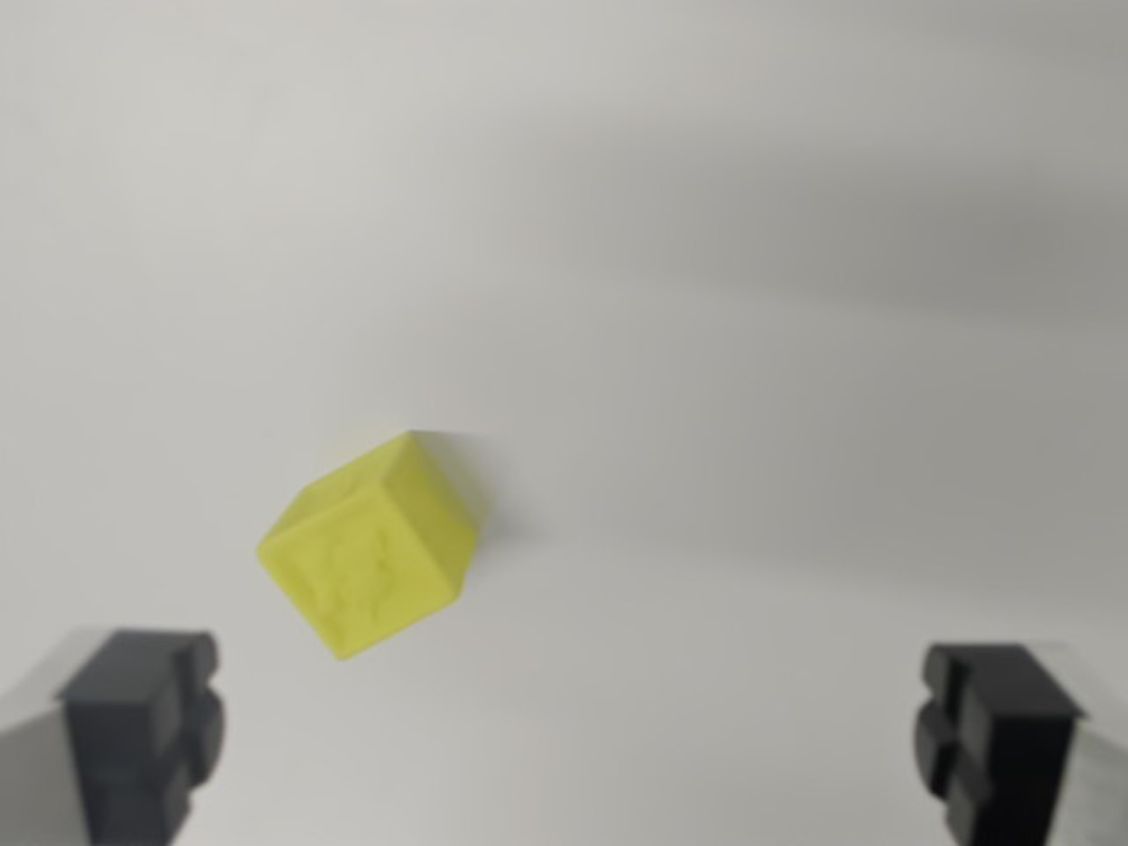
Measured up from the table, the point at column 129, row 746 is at 27 centimeters.
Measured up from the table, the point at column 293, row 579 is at 5 centimeters.
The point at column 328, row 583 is 5 centimeters above the table.
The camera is 34 centimeters above the table.
